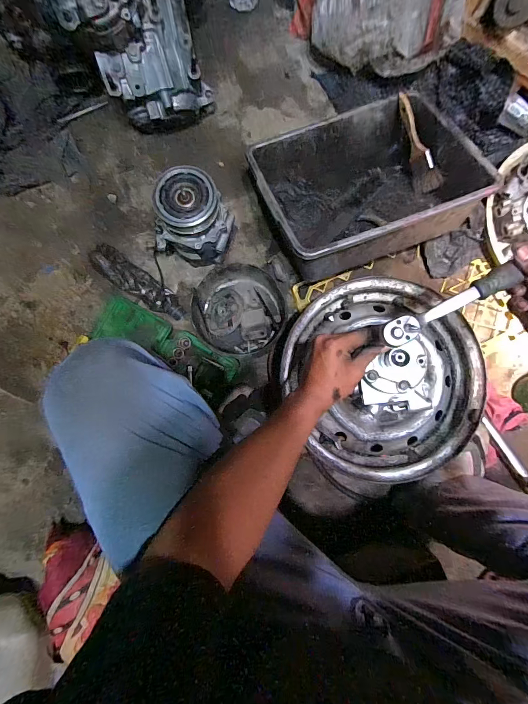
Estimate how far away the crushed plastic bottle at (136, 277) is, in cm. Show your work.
Opposite edges: (92, 249), (182, 318)
True size across the view ~ 24.5 cm
Size in pixels = sqrt((182 - 92)**2 + (318 - 249)**2) = 113 px
Focal length ~ 330 px
Depth = focal length * true size / size in pixels = 330 * 24.5 / 113 = 71.5 cm
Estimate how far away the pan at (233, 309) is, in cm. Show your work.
Opposite edges: (191, 309), (286, 309)
True size across the view ~ 20.7 cm
Size in pixels = 286 - 191 = 95 px
Depth = focal length * true size / size in pixels = 330 * 20.7 / 95 = 71.9 cm
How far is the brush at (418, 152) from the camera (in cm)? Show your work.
Opposite edges: (398, 94), (438, 188)
True size across the view ~ 21.5 cm
Size in pixels = sqrt((438 - 398)**2 + (188 - 94)**2) = 102 px
Depth = focal length * true size / size in pixels = 330 * 21.5 / 102 = 69.6 cm
